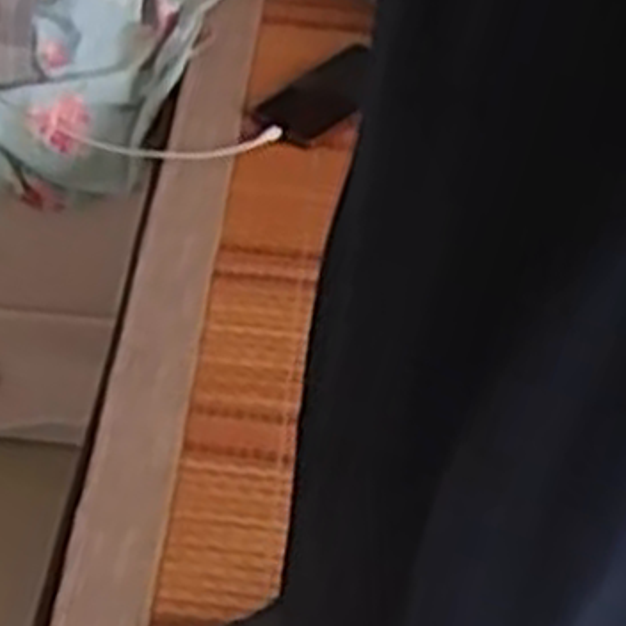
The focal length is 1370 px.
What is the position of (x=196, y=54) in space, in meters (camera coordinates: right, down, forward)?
(-0.119, -0.260, 1.396)

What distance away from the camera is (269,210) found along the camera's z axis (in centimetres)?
121.7

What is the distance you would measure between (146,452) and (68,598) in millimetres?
148

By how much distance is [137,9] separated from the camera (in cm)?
146.2

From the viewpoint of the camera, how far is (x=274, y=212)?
121.3 centimetres

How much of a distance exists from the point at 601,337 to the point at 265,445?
2.696 ft

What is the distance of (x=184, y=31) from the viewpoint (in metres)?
1.423

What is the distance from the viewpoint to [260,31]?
144.2 centimetres

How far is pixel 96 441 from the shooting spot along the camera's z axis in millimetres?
1005

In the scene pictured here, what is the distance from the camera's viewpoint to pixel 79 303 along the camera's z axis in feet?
4.886

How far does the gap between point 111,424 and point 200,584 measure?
0.166m

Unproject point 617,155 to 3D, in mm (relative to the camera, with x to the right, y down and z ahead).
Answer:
(44, -23, 206)

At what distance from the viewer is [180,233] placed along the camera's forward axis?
120.3 centimetres

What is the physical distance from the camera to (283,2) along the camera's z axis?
58.44 inches

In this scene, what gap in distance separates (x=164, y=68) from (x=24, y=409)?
1.491 feet

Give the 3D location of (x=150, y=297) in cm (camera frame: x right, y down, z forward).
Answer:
(-13.4, -1.2, 111.4)

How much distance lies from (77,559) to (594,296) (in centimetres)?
74.4
